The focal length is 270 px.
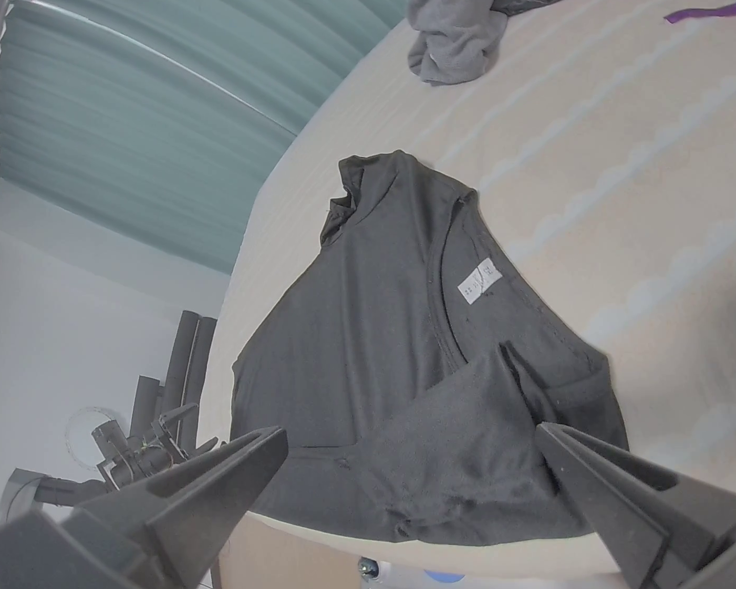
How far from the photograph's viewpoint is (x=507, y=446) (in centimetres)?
13.0

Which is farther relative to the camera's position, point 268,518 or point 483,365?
point 268,518

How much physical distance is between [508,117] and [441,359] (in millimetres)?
241

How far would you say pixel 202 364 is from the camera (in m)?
2.101

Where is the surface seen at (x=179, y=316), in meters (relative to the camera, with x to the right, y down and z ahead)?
(-1.725, 0.190, 2.262)

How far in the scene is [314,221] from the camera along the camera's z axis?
504mm

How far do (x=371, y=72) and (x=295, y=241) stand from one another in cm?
61.3

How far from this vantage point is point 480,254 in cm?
19.6

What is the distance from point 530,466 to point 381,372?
0.145 meters

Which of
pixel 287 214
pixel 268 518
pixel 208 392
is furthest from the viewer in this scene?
pixel 208 392

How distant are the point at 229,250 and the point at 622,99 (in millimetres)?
2796

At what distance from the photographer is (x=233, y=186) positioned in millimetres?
1839

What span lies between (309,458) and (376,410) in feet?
0.407

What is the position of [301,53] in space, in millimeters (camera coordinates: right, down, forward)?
(-387, -1248, 1141)

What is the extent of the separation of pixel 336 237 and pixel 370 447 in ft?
0.916

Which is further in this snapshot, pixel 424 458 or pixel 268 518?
pixel 268 518

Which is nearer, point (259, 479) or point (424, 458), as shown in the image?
point (259, 479)

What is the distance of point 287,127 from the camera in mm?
1494

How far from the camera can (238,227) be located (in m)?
2.209

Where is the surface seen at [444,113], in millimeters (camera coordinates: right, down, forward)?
(93, -233, 302)

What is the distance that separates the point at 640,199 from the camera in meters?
0.112

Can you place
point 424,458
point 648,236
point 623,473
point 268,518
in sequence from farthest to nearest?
1. point 268,518
2. point 424,458
3. point 648,236
4. point 623,473

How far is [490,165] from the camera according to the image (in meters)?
0.219
